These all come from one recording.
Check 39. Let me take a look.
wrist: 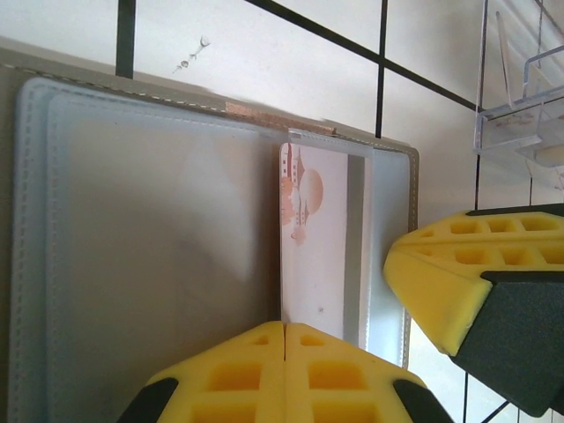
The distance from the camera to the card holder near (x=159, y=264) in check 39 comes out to 87 mm.
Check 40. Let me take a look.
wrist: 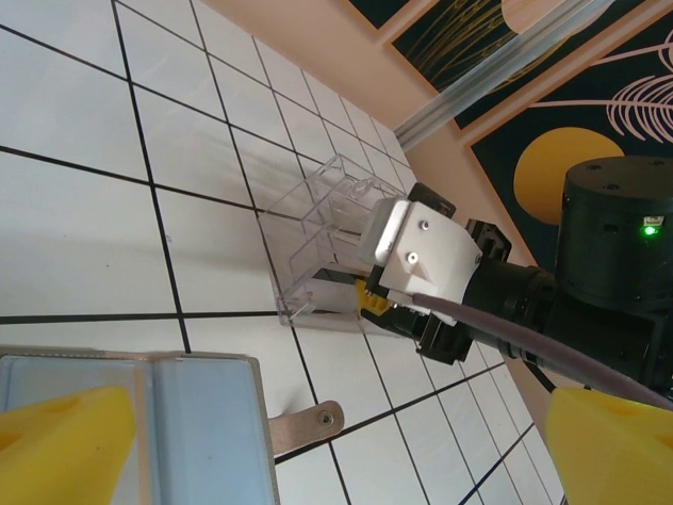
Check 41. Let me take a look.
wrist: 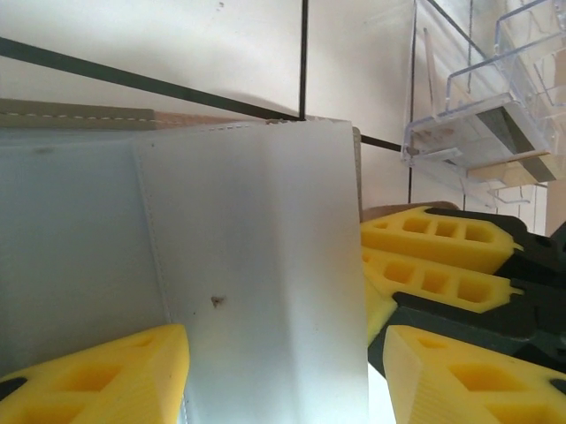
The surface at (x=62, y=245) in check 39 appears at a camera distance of 74 mm.
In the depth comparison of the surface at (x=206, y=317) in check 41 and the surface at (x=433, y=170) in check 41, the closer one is the surface at (x=206, y=317) in check 41.
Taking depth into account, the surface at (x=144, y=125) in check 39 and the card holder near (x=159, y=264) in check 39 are 35 mm apart.
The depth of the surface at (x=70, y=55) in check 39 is 74 mm.
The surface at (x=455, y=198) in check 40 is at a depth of 859 mm.
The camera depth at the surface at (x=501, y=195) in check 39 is 231 mm.
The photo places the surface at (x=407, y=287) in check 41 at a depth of 118 mm.
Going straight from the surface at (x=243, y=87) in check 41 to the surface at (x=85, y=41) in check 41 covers 50 mm.
